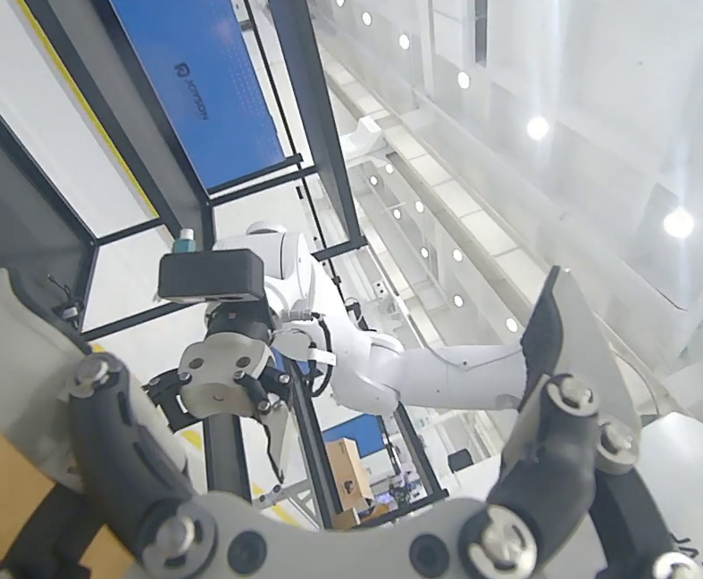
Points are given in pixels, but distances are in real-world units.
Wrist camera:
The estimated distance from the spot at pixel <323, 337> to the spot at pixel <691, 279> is four hundred forty centimetres.
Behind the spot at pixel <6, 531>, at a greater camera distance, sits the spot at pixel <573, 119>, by three hundred eighty-five centimetres.
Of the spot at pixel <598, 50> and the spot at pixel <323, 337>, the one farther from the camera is the spot at pixel <598, 50>.
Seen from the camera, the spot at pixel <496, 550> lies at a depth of five centimetres.
